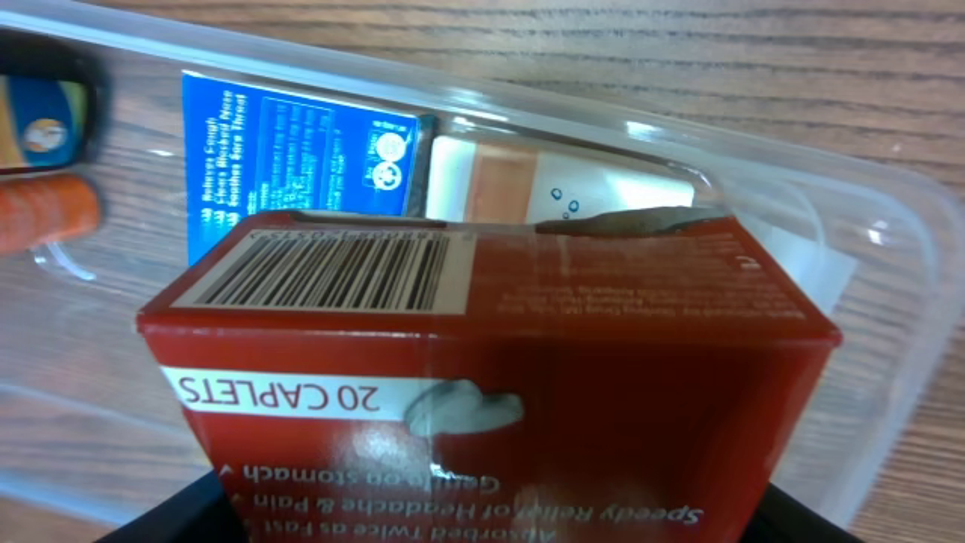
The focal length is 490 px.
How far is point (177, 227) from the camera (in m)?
0.221
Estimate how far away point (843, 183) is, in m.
0.175
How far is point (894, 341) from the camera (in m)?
0.189
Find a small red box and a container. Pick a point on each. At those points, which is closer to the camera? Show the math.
Small red box: pixel (454, 383), depth ≈ 5.3 cm
Container: pixel (855, 220), depth ≈ 17.8 cm
Comparison: 5.3 < 17.8
Answer: small red box
